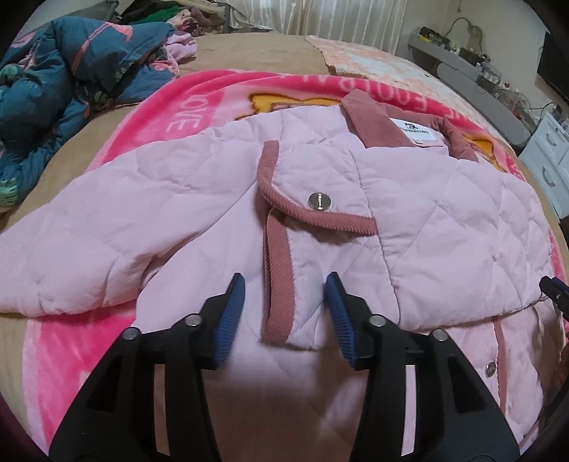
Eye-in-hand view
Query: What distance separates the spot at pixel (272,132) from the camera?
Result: 20.7 centimetres
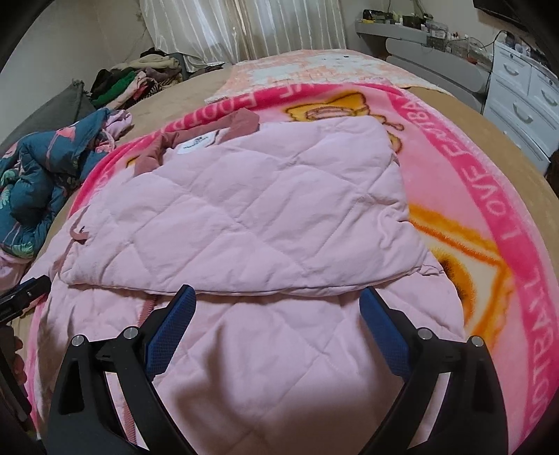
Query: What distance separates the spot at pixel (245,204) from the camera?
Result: 17.5 centimetres
